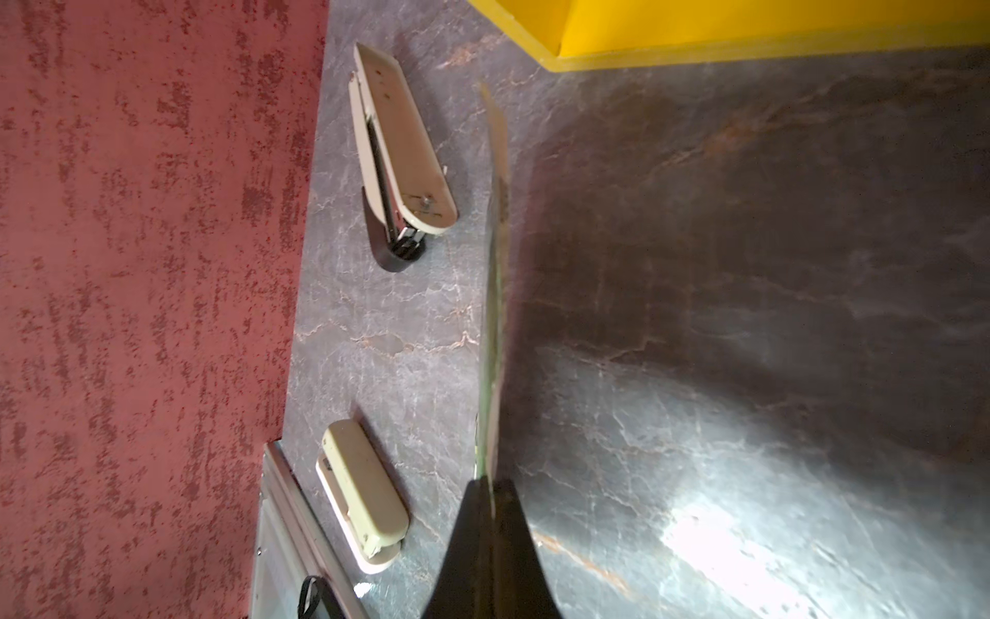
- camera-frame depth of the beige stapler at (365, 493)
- 24.8 cm
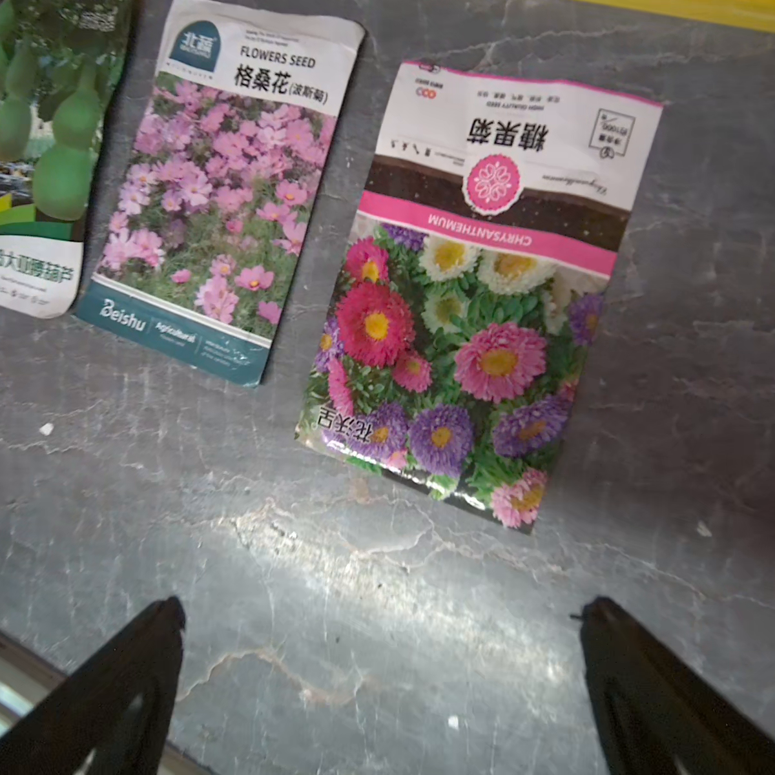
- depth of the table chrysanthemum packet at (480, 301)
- 18.9 cm
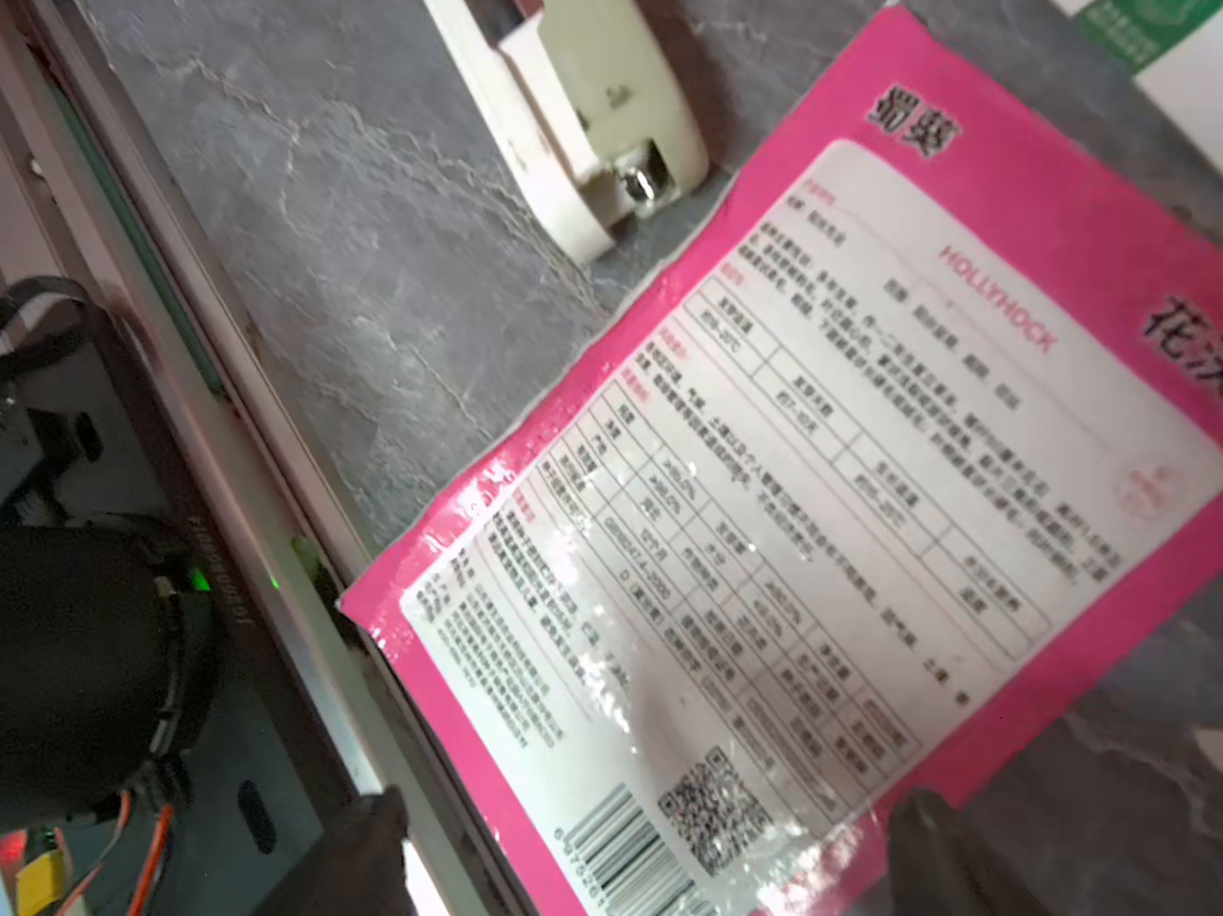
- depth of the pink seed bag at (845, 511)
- 13.9 cm
